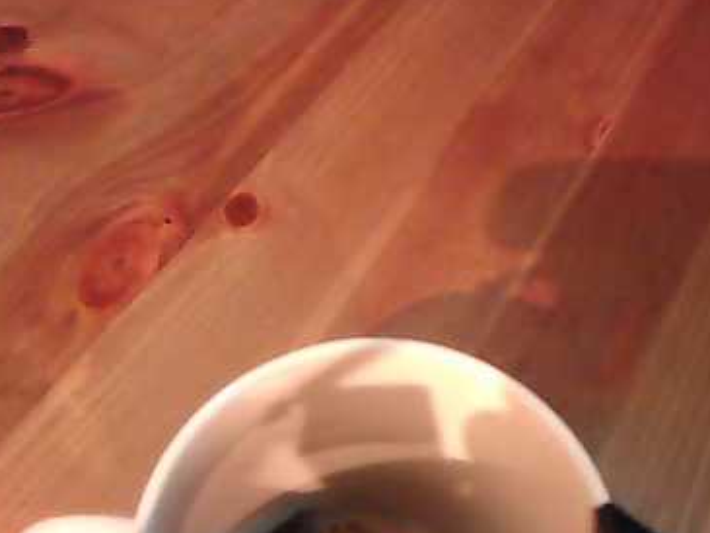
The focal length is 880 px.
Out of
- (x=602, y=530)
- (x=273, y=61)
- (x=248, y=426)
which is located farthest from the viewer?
(x=273, y=61)

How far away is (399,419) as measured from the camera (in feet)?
0.549

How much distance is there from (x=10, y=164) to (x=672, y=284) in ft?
0.703

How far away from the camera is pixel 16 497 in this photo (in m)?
0.229

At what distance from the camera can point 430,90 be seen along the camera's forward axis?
32.3 centimetres

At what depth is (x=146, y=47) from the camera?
325 mm

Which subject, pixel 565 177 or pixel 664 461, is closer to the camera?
pixel 664 461

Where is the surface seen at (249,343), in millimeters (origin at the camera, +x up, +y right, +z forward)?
(-23, -31, 258)

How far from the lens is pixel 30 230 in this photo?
277mm

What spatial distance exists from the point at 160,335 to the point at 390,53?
14.1 centimetres

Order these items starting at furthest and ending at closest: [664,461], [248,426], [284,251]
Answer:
[284,251] > [664,461] > [248,426]

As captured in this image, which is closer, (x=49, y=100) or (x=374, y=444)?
(x=374, y=444)

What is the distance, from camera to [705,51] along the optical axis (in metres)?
0.344

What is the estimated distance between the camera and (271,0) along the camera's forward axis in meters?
0.344

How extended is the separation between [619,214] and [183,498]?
19.5 centimetres

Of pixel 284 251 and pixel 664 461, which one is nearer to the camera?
pixel 664 461

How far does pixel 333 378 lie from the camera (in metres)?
0.162

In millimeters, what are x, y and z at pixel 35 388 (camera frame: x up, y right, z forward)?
(-34, -87, 246)

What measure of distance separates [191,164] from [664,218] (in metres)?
0.159

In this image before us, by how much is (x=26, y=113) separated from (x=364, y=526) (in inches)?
7.49

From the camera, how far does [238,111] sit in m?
0.311

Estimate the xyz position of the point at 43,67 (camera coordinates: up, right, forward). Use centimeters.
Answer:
(6.7, -10.5, 31.6)

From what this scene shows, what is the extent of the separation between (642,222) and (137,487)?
0.596ft
